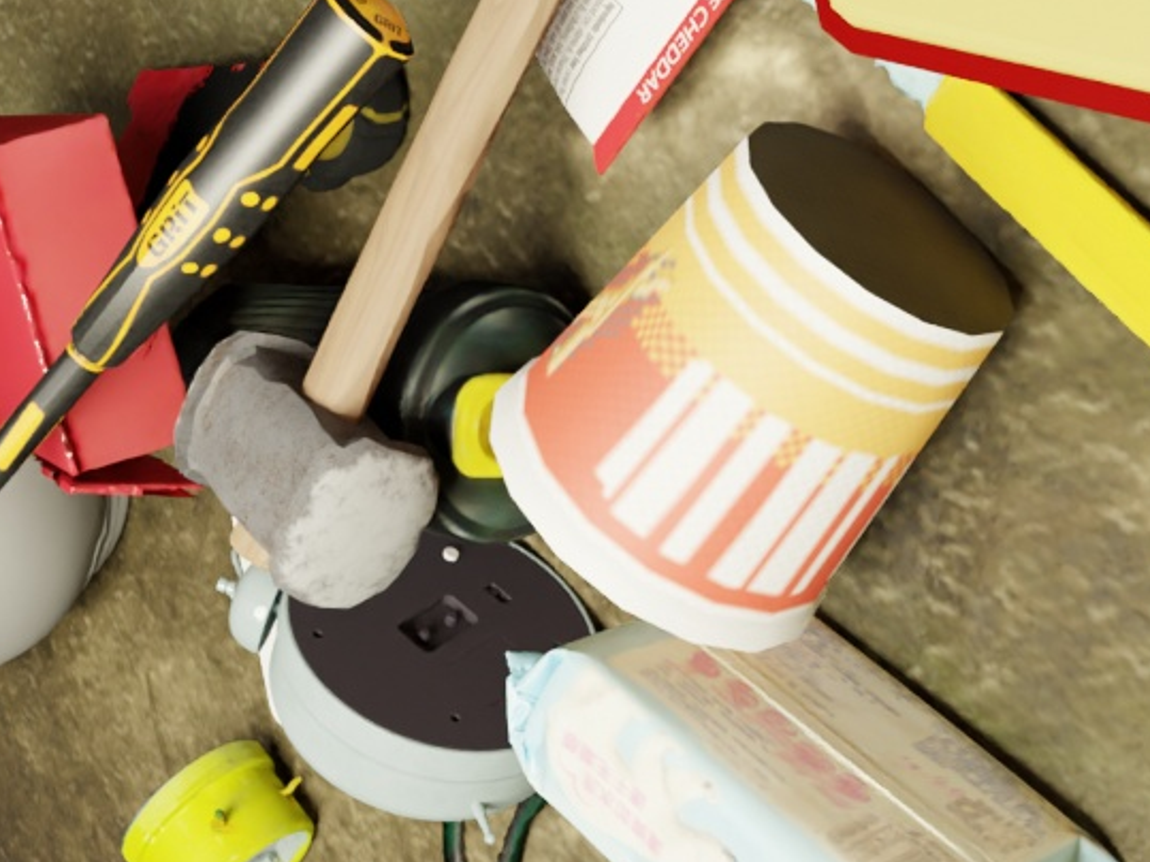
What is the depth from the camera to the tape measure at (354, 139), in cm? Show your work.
Opposite edges: (409, 67), (308, 190)
Physical size across the view ≈ 6.5 cm
Size in pixels = √((409 - 308)² + (190 - 67)²) = 159 px
Focal length ≈ 1960 px
Distance from the camera = focal length · physical size / size in pixels = 1960 · 6.5 / 159 = 80.1 cm
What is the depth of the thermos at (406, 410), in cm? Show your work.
Opposite edges: (183, 321), (573, 318)
Physical size across the view ≈ 15.2 cm
Size in pixels = √((573 - 183)² + (321 - 318)²) = 390 px
Distance from the camera = focal length · physical size / size in pixels = 1960 · 15.2 / 390 = 76.4 cm
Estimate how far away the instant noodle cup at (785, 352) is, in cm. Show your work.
Opposite edges: (945, 205), (577, 576)
Physical size across the view ≈ 16.1 cm
Size in pixels = √((945 - 577)² + (576 - 205)²) = 523 px
Distance from the camera = focal length · physical size / size in pixels = 1960 · 16.1 / 523 = 60.3 cm
